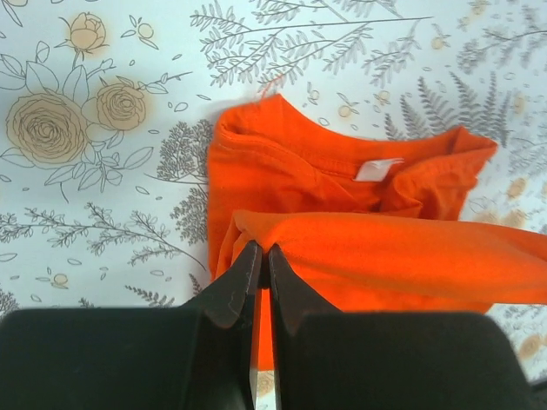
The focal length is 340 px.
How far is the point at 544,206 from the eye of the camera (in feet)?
1.16

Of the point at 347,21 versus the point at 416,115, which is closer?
the point at 347,21

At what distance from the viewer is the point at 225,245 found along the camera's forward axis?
219 mm

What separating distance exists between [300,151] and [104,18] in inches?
5.39

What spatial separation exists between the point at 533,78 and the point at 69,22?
0.35 metres

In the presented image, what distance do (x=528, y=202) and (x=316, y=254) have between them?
11.96 inches

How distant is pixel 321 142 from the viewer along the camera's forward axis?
9.46 inches

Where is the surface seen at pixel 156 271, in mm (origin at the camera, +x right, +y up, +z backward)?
(-80, -45, -231)

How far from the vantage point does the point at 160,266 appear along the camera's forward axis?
0.756 ft

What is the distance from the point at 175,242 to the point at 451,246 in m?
0.17

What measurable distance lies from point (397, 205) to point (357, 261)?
0.11 metres

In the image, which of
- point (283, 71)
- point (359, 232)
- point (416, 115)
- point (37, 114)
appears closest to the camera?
point (359, 232)

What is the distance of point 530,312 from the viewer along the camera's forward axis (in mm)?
409

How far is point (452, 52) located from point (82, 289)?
0.31 meters

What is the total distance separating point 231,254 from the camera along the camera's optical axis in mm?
216

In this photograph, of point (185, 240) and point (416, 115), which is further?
point (416, 115)

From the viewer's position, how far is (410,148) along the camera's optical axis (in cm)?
26.7

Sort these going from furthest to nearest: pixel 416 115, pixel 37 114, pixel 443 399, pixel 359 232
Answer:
pixel 416 115 → pixel 37 114 → pixel 359 232 → pixel 443 399

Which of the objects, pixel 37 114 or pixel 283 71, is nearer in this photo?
pixel 37 114

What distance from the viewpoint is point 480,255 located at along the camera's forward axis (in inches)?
7.28

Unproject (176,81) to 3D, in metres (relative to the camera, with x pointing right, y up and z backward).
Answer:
(-0.057, 0.073, -0.199)

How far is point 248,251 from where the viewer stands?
0.418 ft

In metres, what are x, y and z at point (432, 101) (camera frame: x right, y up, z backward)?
(0.123, 0.081, -0.266)
